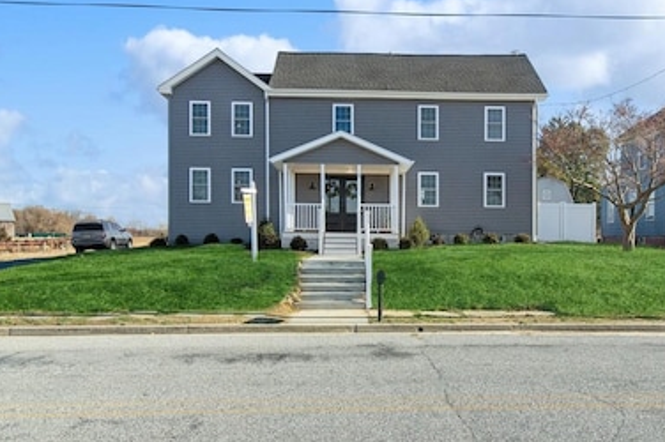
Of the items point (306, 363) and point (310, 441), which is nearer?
point (310, 441)

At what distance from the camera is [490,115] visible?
90.6 ft

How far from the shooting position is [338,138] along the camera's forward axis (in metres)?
25.4

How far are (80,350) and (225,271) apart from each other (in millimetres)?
6919

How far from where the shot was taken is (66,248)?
5229 centimetres

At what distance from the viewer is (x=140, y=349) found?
11.1 metres

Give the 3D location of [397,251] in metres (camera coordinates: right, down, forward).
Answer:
(2.20, 1.03, 22.99)

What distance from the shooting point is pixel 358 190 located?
25.5 m

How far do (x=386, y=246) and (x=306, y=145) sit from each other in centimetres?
475

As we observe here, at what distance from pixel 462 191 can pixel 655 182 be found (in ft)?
23.7

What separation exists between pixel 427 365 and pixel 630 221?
18.0 metres

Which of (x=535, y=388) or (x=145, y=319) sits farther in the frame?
(x=145, y=319)

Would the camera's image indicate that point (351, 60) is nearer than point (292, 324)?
No

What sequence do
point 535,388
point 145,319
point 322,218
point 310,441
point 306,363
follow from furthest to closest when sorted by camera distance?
1. point 322,218
2. point 145,319
3. point 306,363
4. point 535,388
5. point 310,441

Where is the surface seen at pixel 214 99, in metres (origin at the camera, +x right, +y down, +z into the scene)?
(-4.71, -4.89, 27.33)

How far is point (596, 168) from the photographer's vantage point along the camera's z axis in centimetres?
2576

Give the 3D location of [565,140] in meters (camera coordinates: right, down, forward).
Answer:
(9.40, -3.26, 26.98)

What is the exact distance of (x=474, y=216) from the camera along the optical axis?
27.5 metres

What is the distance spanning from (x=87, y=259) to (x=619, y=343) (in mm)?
17521

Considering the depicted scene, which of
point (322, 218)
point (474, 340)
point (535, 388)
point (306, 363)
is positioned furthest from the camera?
point (322, 218)

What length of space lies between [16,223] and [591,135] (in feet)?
209

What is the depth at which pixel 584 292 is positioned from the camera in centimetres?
1534

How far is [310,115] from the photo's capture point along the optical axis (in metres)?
27.6
